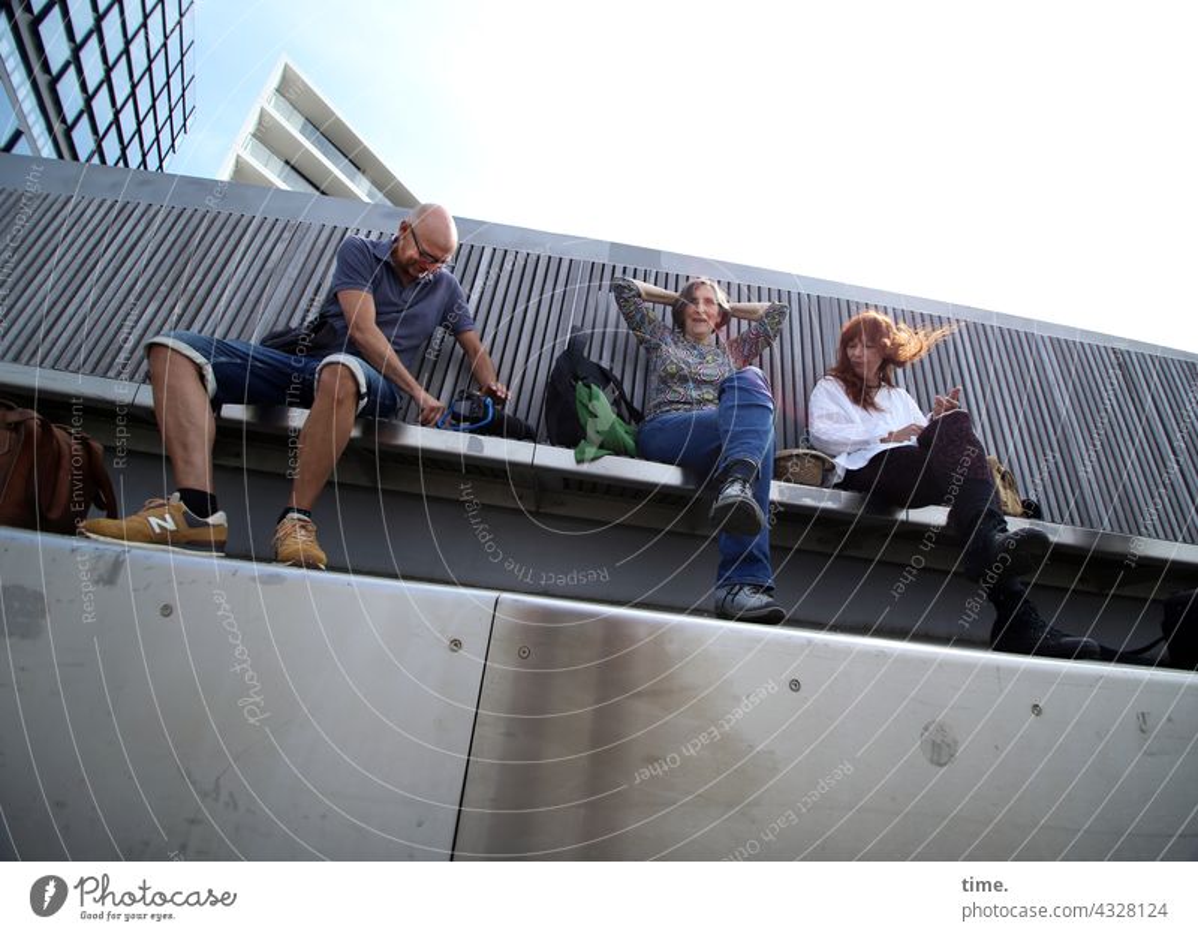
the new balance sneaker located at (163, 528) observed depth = 1.55 meters
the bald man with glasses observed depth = 2.05 meters
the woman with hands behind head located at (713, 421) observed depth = 2.13 meters
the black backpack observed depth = 2.48 meters
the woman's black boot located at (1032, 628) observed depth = 1.88 meters
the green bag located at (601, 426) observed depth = 2.37 meters
